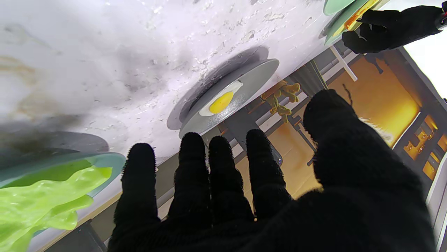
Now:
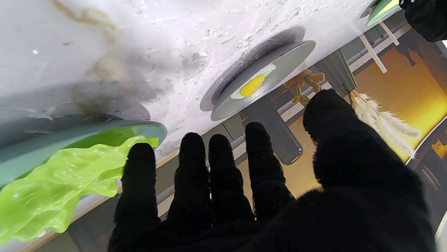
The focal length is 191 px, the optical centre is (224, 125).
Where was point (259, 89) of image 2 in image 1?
[230, 105]
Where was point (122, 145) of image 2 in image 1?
[69, 178]
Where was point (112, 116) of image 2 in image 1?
[57, 148]
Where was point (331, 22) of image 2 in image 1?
[294, 39]
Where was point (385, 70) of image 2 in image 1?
[355, 79]
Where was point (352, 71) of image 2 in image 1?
[325, 81]
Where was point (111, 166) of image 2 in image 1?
[61, 201]
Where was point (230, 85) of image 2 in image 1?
[197, 104]
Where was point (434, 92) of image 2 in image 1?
[402, 97]
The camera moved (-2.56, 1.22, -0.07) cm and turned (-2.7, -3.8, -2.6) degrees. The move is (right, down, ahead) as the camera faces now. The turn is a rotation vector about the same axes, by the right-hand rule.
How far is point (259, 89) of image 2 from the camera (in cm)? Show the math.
In image 1: (230, 105)
Lens distortion: small
Corrected for the turn = (230, 105) rotated by (2.7, 3.8, 2.6) degrees = (244, 96)
Disparity in x = 244 - 259 = -15 px
Pixels from centre = 244 - 224 = 20 px
Depth = (focal length * move right - pixels from centre * move ahead) / disparity = (191 * (-2.56) - 20 * (-0.07)) / (-15) = (-488.96 - (-1.4)) / (-15) = -487.56 / (-15) = 32.5 cm
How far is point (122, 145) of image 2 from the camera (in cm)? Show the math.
In image 1: (69, 178)
Lens distortion: small
Corrected for the turn = (69, 178) rotated by (2.7, 3.8, 2.6) degrees = (89, 160)
Disparity in x = 89 - 122 = -33 px
Pixels from centre = 89 - 224 = -135 px
Depth = (focal length * move right - pixels from centre * move ahead) / disparity = (191 * (-2.56) - (-135) * (-0.07)) / (-33) = (-488.96 - 9.45) / (-33) = -498.41 / (-33) = 15.1 cm
